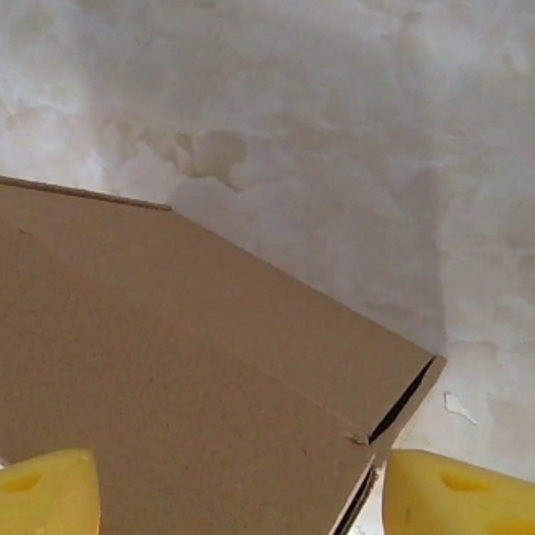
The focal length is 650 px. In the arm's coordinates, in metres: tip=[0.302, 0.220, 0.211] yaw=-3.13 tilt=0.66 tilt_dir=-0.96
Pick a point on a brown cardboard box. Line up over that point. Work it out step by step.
Brown cardboard box: at (56, 316)
Spot straight below the gripper: (338, 416)
Offset right in the image: about -0.064 m
Offset up in the image: about 0.022 m
Image right, in the arm's axes = (cos(yaw), sin(yaw)) = (cos(-3.13), sin(-3.13)) = (-1.000, -0.012)
Image up, in the arm's axes = (-sin(yaw), cos(yaw)) = (0.012, -1.000)
Move = offset right * image right + offset up * image up = -0.064 * (-1.000, -0.012) + 0.022 * (0.012, -1.000) = (0.064, -0.021) m
Goal = tip + move = (0.302, 0.220) + (0.064, -0.021) = (0.366, 0.199) m
Length of the move = sqrt(0.064^2 + (-0.021)^2) = 0.067 m
Lined up before moving (within 0.02 m)? 0.067 >= 0.02, so no
